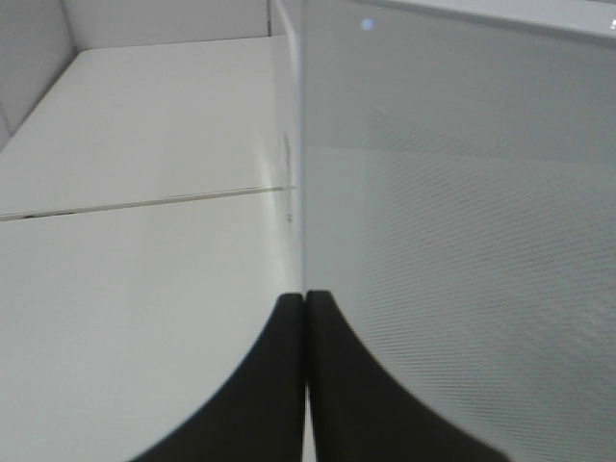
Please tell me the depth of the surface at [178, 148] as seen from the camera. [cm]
65.0 centimeters.
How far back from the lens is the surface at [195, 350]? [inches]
14.6 inches.
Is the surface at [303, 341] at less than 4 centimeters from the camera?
No.
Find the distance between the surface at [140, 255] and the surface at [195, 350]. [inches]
5.6 inches.
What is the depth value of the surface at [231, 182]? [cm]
57.5 centimeters.
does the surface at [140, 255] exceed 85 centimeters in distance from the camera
No.
